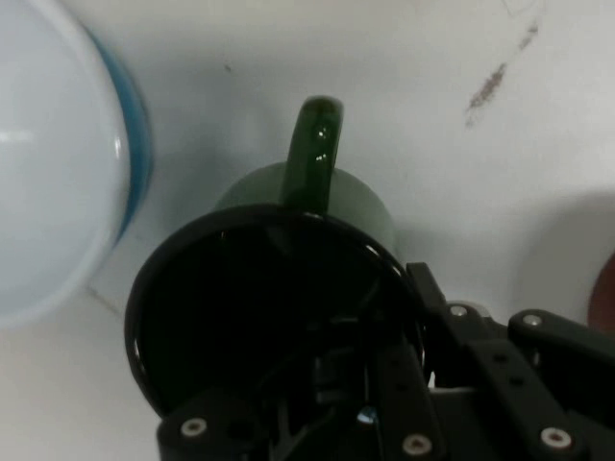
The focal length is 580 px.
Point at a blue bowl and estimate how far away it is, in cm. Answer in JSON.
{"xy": [53, 163], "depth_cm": 28.6}
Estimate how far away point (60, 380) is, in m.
0.330
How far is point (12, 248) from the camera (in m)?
0.283
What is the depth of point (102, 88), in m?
0.239
